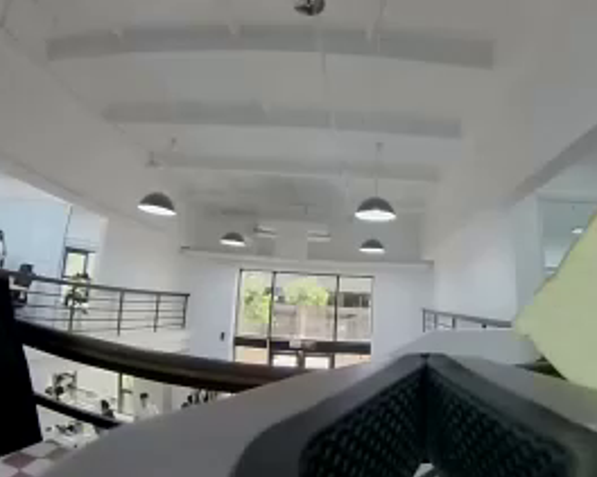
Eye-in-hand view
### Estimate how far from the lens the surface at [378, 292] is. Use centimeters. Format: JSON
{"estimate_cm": 750.5}

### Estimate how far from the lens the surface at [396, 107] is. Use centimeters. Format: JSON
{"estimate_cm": 429.1}

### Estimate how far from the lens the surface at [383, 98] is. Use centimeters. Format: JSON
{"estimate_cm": 413.6}

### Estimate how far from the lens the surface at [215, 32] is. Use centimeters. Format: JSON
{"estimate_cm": 356.2}

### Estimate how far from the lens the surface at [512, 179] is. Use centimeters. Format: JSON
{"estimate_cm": 251.6}

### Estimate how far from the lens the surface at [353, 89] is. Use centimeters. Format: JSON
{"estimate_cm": 407.6}

